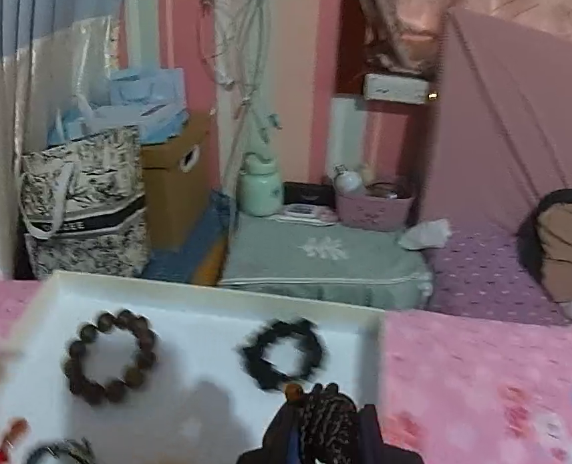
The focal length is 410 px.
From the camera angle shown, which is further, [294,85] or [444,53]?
[294,85]

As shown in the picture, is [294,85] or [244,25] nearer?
[244,25]

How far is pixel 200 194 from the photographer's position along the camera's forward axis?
1.071 metres

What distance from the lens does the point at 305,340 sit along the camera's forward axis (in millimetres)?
328

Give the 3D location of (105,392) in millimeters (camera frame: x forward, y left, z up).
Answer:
(287, 146, -120)

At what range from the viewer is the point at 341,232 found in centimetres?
102.2

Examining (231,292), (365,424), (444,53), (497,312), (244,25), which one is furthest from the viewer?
(244,25)

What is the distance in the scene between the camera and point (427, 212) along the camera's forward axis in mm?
953

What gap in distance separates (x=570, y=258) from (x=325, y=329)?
757 mm

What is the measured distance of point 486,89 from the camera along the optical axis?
32.25 inches

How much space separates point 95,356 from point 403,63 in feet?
2.996

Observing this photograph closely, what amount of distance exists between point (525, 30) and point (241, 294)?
893mm

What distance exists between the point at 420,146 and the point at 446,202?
0.552 ft

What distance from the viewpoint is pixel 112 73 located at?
978 millimetres

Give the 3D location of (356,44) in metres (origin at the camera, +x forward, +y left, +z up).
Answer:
(0.911, -0.155, 0.458)

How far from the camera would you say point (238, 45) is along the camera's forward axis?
37.21 inches

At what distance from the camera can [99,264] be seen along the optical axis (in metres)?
0.770
